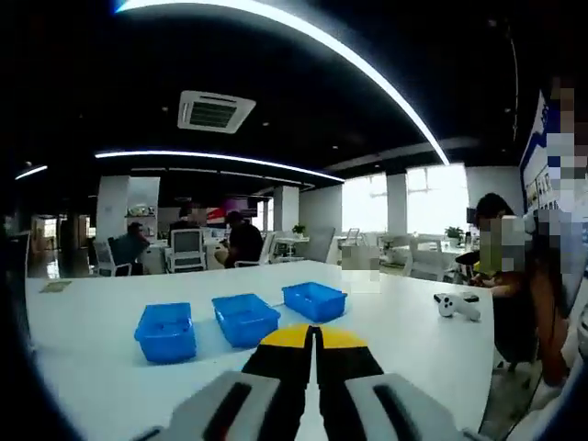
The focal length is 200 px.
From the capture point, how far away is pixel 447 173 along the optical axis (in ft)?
11.893

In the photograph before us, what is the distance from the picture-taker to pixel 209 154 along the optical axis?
3270 mm

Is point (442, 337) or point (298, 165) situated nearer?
point (442, 337)

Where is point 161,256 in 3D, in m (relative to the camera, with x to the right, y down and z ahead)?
(-2.278, 0.265, 2.352)

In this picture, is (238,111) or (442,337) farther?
(238,111)

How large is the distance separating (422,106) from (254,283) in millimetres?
3078

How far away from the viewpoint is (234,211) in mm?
2338

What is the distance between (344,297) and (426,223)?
180.87 inches

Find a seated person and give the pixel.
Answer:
[500,266]

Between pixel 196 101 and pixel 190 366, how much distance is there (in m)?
2.465

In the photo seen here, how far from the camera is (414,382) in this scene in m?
0.206

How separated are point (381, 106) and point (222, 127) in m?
2.312

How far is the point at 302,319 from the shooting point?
0.475 m

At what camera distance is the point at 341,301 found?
19.68 inches

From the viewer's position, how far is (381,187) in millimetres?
4950

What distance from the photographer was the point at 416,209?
4.299m

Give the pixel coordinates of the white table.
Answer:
[101,322]

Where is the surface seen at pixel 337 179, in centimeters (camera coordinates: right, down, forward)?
(84.5, -174.9, 543.5)

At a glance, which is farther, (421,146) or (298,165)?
(298,165)
